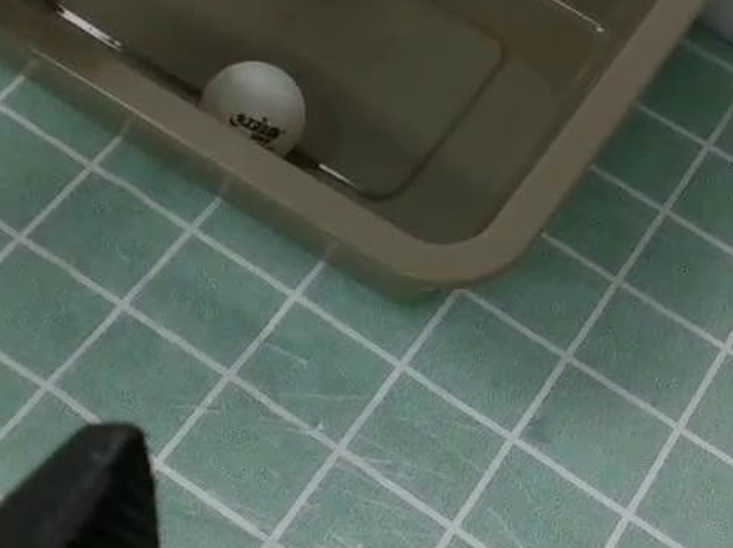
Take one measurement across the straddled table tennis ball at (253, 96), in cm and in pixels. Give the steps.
Physical size ≈ 3.7 cm
Endpoints: (216, 75), (304, 126)
Apparent size = sqrt((304 - 216)^2 + (126 - 75)^2) = 102 px
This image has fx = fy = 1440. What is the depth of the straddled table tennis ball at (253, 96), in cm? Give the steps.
Depth = focal length * physical size / apparent size = 1440 * 3.7 / 102 = 52.2 cm
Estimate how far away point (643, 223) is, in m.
0.573
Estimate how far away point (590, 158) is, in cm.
47.8
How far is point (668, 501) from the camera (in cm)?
51.1
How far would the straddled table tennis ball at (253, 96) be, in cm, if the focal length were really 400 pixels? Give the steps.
Depth = focal length * physical size / apparent size = 400 * 3.7 / 102 = 14.5 cm
